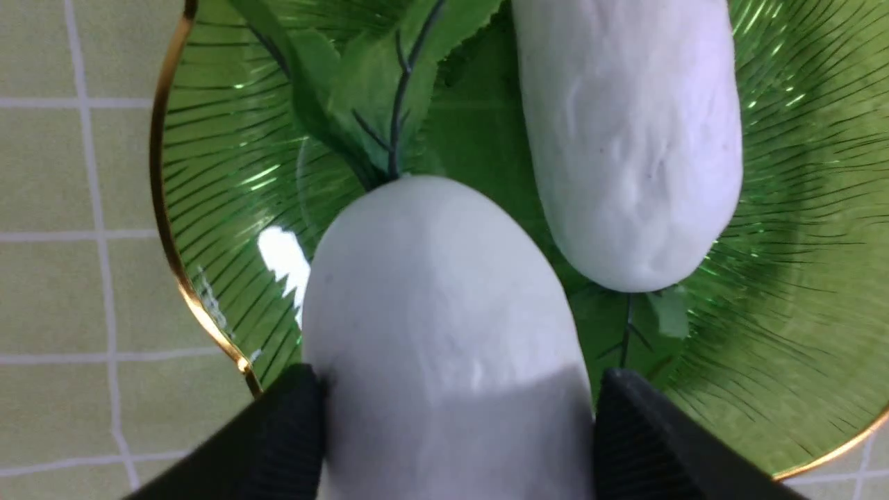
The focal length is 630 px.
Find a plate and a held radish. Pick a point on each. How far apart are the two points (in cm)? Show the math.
Plate: at (799, 277), depth ≈ 23.1 cm
Held radish: at (444, 313), depth ≈ 10.1 cm
Difference across the image ≈ 12.9 cm
Depth difference = 23.1 - 10.1 = 13.0 cm
Total distance = √(difference across the image² + depth difference²) = √(12.9² + 13.0²) = 18.3 cm
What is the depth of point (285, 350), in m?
0.184
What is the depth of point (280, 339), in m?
0.183
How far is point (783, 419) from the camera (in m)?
0.217
